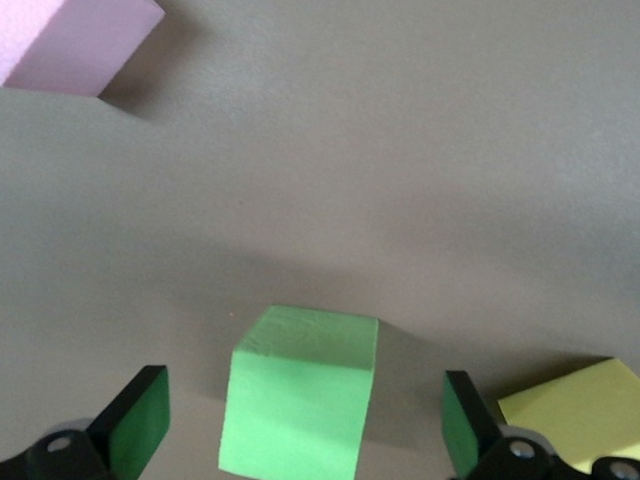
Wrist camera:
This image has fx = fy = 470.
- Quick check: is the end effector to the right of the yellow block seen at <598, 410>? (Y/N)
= N
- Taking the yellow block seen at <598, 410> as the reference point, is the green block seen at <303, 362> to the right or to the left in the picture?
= left
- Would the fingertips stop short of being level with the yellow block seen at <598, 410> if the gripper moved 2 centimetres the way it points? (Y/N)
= Y
